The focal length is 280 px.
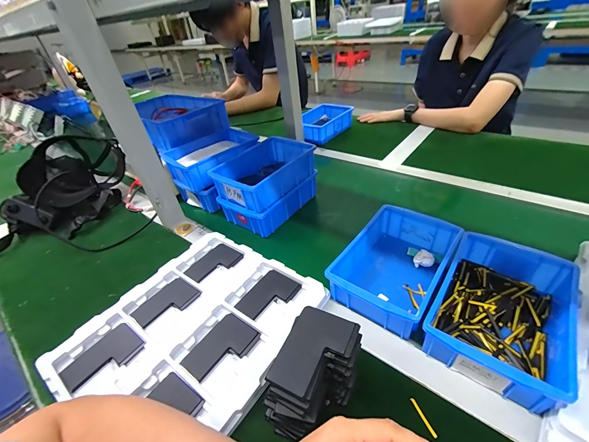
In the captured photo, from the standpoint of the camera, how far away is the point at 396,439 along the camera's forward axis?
0.207 meters

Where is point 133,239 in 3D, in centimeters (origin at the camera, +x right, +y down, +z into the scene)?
(-35.2, 4.0, 60.6)

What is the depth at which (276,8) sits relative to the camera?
0.660 metres

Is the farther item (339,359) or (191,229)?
(191,229)

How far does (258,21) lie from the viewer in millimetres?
1114

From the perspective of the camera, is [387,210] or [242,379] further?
[387,210]

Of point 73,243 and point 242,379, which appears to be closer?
point 242,379

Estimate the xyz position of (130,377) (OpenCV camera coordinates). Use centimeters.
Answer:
(-20.9, 19.9, 35.2)

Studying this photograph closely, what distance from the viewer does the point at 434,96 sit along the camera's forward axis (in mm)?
1062

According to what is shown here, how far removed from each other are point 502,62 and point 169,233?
1046 mm

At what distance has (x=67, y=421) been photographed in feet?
0.799

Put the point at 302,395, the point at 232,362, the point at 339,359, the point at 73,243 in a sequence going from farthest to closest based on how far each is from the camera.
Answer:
the point at 73,243, the point at 232,362, the point at 339,359, the point at 302,395

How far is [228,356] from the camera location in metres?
0.368

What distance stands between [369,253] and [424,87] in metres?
0.910

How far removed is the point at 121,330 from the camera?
41.3cm

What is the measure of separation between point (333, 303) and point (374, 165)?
0.459 meters

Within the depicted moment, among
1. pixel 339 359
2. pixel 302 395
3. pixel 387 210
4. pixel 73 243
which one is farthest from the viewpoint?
pixel 73 243

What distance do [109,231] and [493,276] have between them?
0.760m

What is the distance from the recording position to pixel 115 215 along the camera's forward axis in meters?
0.684

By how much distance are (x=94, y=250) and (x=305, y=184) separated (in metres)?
0.474

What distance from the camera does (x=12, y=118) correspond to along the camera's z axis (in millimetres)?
1530

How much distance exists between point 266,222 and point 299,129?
0.431 meters

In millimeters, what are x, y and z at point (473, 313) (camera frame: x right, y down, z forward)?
(243, 125, 375)
